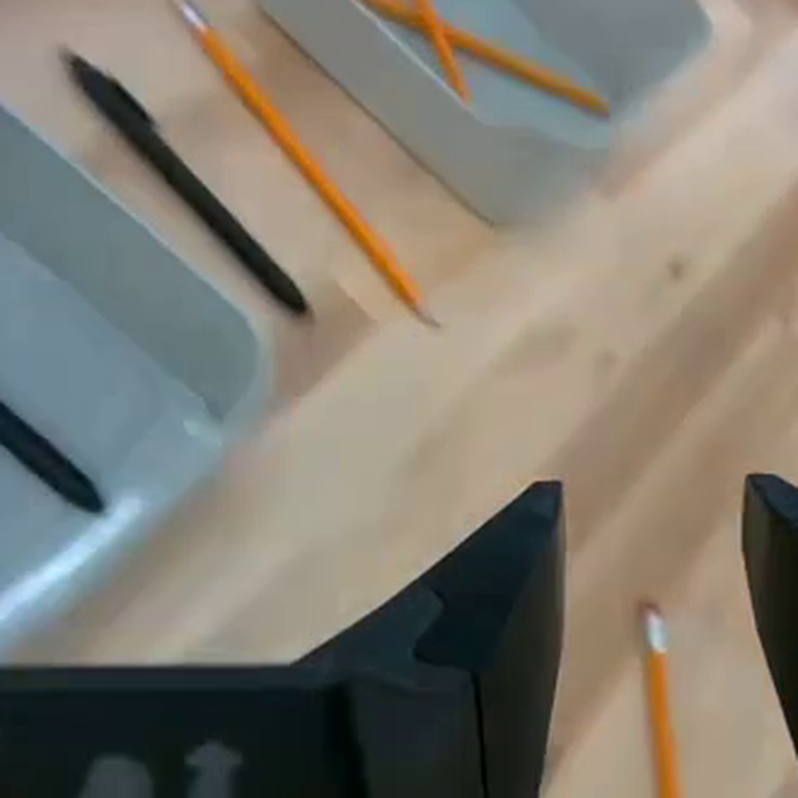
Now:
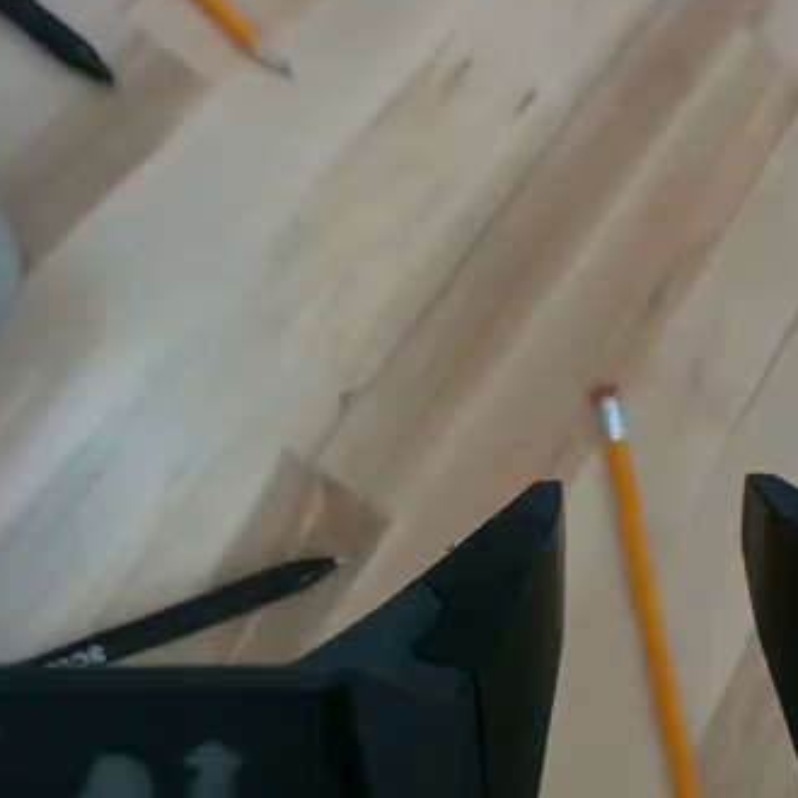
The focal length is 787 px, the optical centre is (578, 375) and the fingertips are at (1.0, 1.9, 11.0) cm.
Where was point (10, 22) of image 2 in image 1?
[246, 268]
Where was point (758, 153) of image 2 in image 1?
[782, 419]
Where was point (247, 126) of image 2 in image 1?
[402, 362]
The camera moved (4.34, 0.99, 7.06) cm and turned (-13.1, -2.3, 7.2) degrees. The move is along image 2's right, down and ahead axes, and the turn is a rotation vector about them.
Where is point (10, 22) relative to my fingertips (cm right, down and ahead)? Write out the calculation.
In image 1: (246, 268)
Lens distortion: small
Without the rotation = (246, 268) rotated by (13.1, 2.3, -7.2) degrees = (244, 123)
Shift in x = 244 - 10 = 234 px
Pixels from centre = 244 - 578 = -334 px
Depth = (focal length * move right - pixels from centre * move ahead) / shift = (787 * 4.34 - (-334) * 7.06) / 234 = (3415.58 - (-2358.04)) / 234 = 5773.62 / 234 = 24.7 cm
Right of the camera ≈ -18.1 cm
Down from the camera ≈ -11.2 cm
From the fingertips = (right, down, depth) - fingertips = (-18.1, -11.2, 24.7) - (1.0, 1.9, 11.0) = (-19.1, -13.1, 13.7) cm
Would the fingertips close on that exact spot? no
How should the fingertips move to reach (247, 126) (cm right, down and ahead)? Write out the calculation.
In image 1: (402, 362)
Lens distortion: small
Without the rotation = (402, 362) rotated by (13.1, 2.3, -7.2) degrees = (419, 200)
Shift in x = 419 - 247 = 172 px
Pixels from centre = 419 - 578 = -159 px
Depth = (focal length * move right - pixels from centre * move ahead) / shift = (787 * 4.34 - (-159) * 7.06) / 172 = (3415.58 - (-1122.54)) / 172 = 4538.12 / 172 = 26.4 cm
Right of the camera = (x - centre x) * depth / focal length = (247 - 578) * 26.4 / 787 = -11.1 cm
Down from the camera = (y - centre y) * depth / focal length = (126 - 375) * 26.4 / 787 = -8.4 cm
From the fingertips = (right, down, depth) - fingertips = (-11.1, -8.4, 26.4) - (1.0, 1.9, 11.0) = (-12.1, -10.3, 15.4) cm
Would the fingertips close on that exact spot? no
